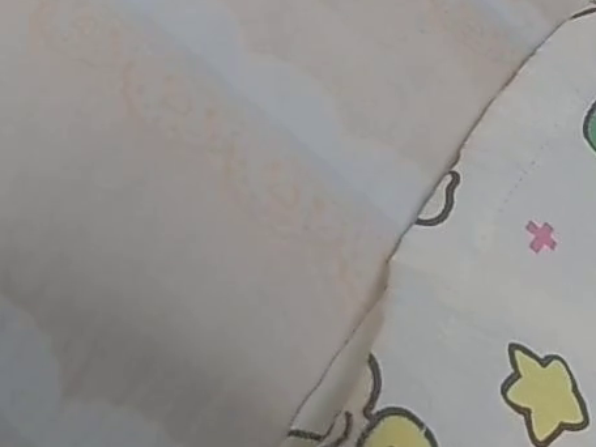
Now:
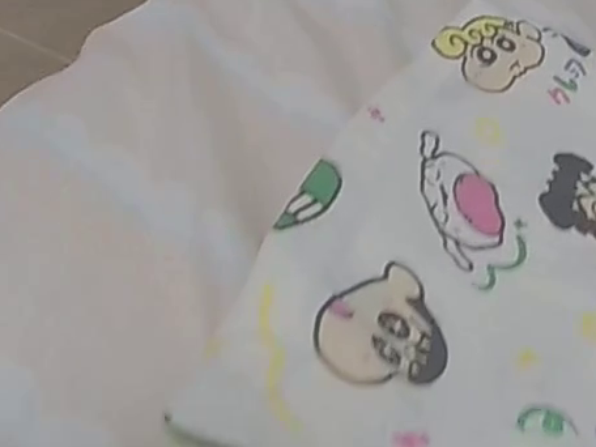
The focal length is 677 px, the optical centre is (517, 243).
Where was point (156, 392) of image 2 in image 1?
[377, 55]
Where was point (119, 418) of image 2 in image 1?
[336, 72]
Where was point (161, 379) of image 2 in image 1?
[383, 44]
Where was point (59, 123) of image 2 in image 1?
out of view
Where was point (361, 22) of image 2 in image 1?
out of view
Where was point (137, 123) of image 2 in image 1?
out of view
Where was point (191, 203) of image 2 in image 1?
out of view
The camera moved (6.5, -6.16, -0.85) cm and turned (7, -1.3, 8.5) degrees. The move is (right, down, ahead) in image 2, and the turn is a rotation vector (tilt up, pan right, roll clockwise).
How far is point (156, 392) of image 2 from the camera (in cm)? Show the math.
In image 1: (377, 55)
Lens distortion: too large to triangulate
Depth by eye ≈ 17.2 cm
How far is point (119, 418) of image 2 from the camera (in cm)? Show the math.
In image 1: (336, 72)
Lens distortion: too large to triangulate
Depth by eye ≈ 16.4 cm
